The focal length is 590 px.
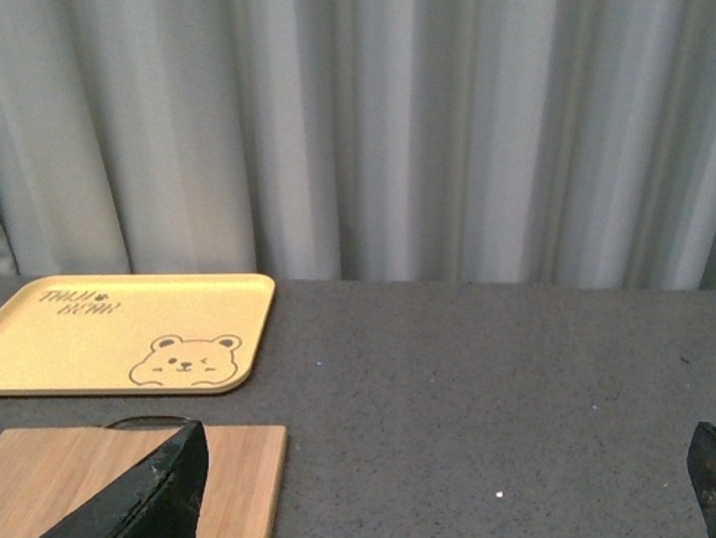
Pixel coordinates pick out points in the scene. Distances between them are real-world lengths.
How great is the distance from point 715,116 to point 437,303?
374mm

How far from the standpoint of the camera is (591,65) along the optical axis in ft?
2.15

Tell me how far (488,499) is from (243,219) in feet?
1.53

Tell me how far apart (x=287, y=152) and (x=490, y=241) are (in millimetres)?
273

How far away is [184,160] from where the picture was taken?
2.250 ft

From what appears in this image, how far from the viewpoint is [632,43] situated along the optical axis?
618mm

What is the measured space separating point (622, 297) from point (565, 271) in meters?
0.09

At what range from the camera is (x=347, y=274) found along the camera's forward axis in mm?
804

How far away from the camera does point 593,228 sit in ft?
2.38

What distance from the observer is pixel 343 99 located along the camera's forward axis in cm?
69.9

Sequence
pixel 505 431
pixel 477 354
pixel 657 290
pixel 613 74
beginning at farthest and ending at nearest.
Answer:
1. pixel 657 290
2. pixel 613 74
3. pixel 477 354
4. pixel 505 431

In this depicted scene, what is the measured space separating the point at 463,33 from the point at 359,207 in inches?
9.42

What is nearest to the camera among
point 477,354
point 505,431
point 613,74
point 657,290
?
point 505,431

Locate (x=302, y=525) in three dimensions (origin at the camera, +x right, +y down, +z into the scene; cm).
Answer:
(-4.0, 18.4, 41.1)

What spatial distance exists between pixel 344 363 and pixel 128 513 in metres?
0.52

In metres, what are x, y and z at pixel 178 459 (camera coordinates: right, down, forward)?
(-0.027, 0.028, 0.086)

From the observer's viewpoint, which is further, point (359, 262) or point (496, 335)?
point (359, 262)

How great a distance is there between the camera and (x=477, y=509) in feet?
1.37

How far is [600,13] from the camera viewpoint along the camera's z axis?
2.067ft

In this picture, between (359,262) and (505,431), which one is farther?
(359,262)

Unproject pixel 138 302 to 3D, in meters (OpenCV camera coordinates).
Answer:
(-0.263, 0.041, 0.715)

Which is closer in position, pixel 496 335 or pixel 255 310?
pixel 496 335

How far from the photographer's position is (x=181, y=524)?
0.09m
